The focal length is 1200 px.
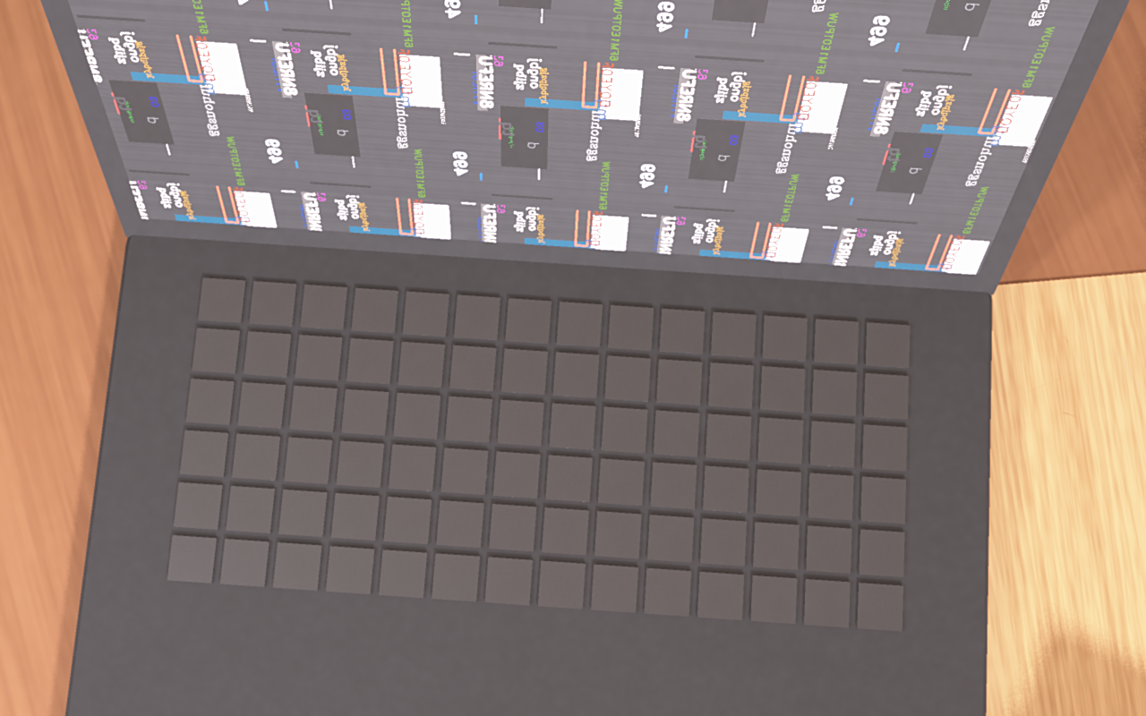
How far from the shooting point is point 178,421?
0.438 metres

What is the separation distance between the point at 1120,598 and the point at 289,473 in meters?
0.308

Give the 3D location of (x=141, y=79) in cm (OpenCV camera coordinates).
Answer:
(-14.1, -9.1, 39.0)

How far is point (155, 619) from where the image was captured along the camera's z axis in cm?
42.7

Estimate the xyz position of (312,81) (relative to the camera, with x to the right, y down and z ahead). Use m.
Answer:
(-0.084, -0.089, 0.387)

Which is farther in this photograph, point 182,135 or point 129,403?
point 129,403

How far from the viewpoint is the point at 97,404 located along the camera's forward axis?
452 mm

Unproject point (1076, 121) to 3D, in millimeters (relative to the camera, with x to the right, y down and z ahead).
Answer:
(197, -93, 469)

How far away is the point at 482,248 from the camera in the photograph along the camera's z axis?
0.443 m

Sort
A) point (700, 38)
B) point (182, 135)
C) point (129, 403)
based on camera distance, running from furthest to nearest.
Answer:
point (129, 403) → point (182, 135) → point (700, 38)

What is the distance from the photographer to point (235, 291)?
1.458 feet

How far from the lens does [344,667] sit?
42.5 cm

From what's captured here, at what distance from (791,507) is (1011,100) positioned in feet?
0.518

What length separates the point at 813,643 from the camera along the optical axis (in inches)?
16.78

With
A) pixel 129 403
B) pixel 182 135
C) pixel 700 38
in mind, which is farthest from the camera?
pixel 129 403

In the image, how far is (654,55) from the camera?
37.1cm

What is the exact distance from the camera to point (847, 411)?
0.438m

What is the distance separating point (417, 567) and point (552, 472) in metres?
0.059

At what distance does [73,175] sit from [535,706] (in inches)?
10.58

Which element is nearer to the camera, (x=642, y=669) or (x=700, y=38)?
(x=700, y=38)

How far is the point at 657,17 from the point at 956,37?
0.295 feet

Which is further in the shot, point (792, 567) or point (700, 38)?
point (792, 567)

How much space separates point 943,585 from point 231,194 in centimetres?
29.1
